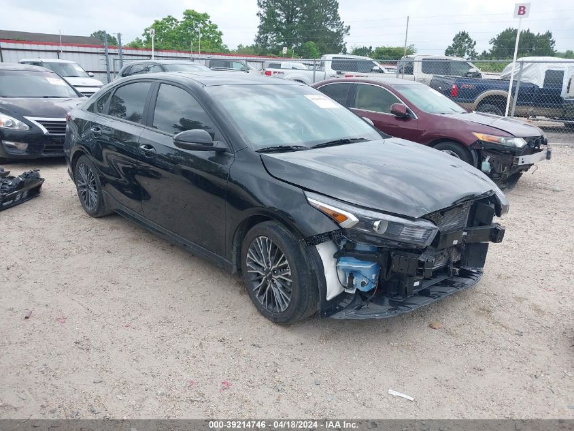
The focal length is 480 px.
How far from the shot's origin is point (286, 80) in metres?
5.02

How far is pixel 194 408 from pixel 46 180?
6.05 meters

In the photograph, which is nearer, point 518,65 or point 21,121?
point 21,121

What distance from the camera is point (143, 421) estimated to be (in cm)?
269

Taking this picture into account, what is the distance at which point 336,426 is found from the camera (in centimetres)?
270

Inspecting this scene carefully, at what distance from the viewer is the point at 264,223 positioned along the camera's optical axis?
353 centimetres

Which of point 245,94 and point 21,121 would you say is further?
point 21,121

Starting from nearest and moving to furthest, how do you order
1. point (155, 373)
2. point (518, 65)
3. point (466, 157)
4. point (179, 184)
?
point (155, 373) < point (179, 184) < point (466, 157) < point (518, 65)

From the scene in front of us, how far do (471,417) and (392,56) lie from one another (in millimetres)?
56896

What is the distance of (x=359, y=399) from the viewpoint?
9.56 feet

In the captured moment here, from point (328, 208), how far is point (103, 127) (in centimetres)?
314

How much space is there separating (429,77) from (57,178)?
38.9 feet

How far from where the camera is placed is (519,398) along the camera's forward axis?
2.92 m

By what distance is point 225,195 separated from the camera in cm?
379

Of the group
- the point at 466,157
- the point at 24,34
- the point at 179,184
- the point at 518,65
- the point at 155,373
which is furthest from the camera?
the point at 24,34

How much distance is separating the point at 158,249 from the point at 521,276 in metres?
3.63

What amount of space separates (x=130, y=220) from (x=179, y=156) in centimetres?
135

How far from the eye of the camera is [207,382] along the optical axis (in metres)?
3.02

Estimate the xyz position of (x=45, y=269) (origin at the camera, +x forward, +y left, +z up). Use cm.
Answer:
(455, 229, -51)

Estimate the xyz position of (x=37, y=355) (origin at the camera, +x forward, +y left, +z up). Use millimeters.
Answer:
(3266, 1693, -952)

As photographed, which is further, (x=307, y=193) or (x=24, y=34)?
(x=24, y=34)

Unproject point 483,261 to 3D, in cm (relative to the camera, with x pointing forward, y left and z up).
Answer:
(370, -151, -35)

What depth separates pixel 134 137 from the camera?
469 centimetres
